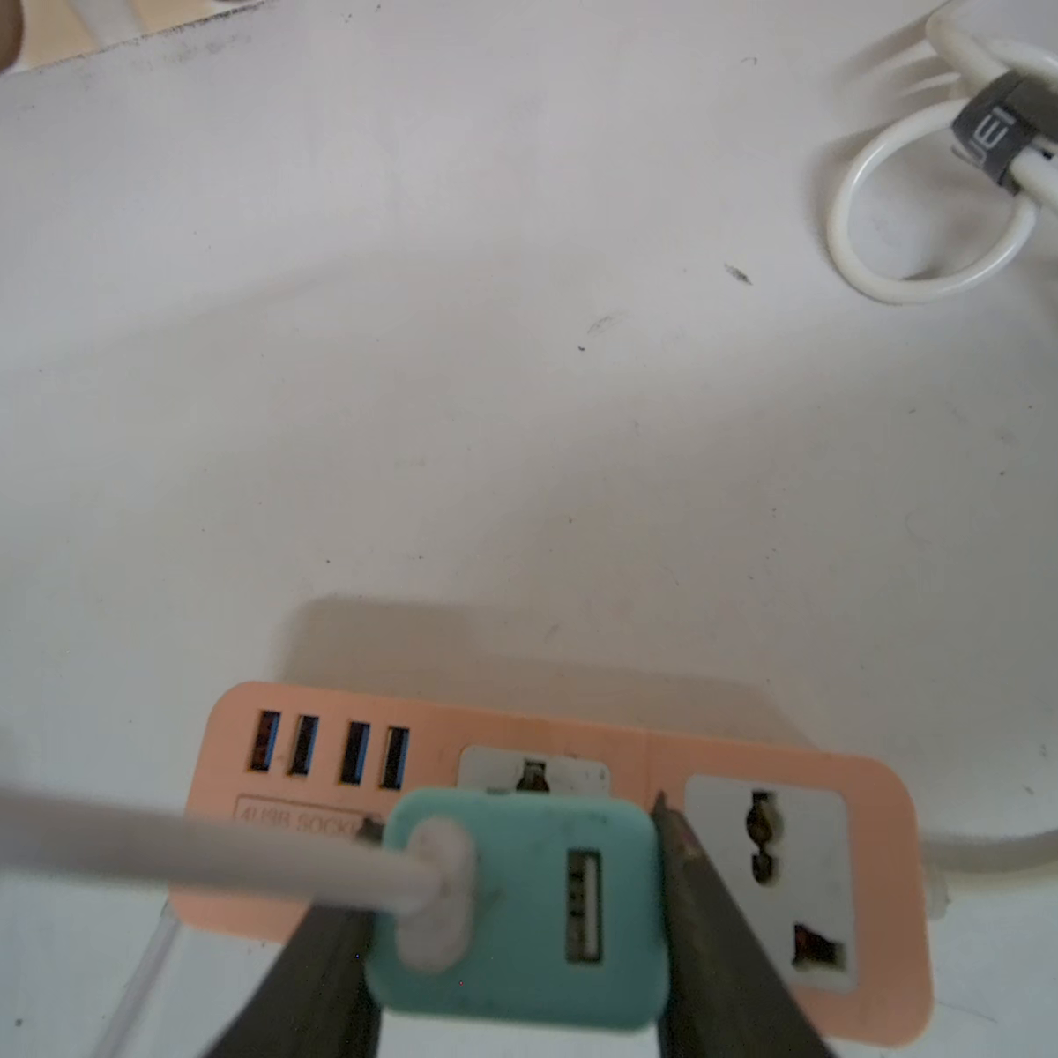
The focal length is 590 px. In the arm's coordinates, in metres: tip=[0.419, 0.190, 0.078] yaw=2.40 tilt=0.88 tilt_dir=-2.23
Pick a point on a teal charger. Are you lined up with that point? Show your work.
Teal charger: pixel (566, 960)
Spot straight below the gripper: (511, 856)
Error right in the picture ≈ 0.008 m
Error up in the picture ≈ -0.009 m
Picture right, in the arm's axes = (cos(yaw), sin(yaw)) = (cos(2.40), sin(2.40)) = (-0.737, 0.675)
Picture up, in the arm's axes = (-sin(yaw), cos(yaw)) = (-0.675, -0.737)
Move = error right · picture right + error up · picture up = 0.008 · (-0.737, 0.675) + (-0.009) · (-0.675, -0.737) = (0.000, 0.012) m
Target = tip + move = (0.419, 0.190) + (0.000, 0.012) = (0.419, 0.202) m
Distance to move = √(0.000² + 0.012²) = 0.012 m
Lined up (within 0.02 m)? 0.012 < 0.02, so yes
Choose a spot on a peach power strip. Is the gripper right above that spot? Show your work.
Peach power strip: pixel (801, 821)
Spot straight below the gripper: (511, 856)
Error right in the picture ≈ 0.059 m
Error up in the picture ≈ 0.005 m
Picture right, in the arm's axes = (cos(yaw), sin(yaw)) = (cos(2.40), sin(2.40)) = (-0.737, 0.675)
Picture up, in the arm's axes = (-sin(yaw), cos(yaw)) = (-0.675, -0.737)
Move = error right · picture right + error up · picture up = 0.059 · (-0.737, 0.675) + 0.005 · (-0.675, -0.737) = (-0.047, 0.036) m
Target = tip + move = (0.419, 0.190) + (-0.047, 0.036) = (0.372, 0.226) m
Distance to move = √((-0.047)² + 0.036²) = 0.059 m
Lined up (within 0.02 m)? 0.059 ≥ 0.02, so no
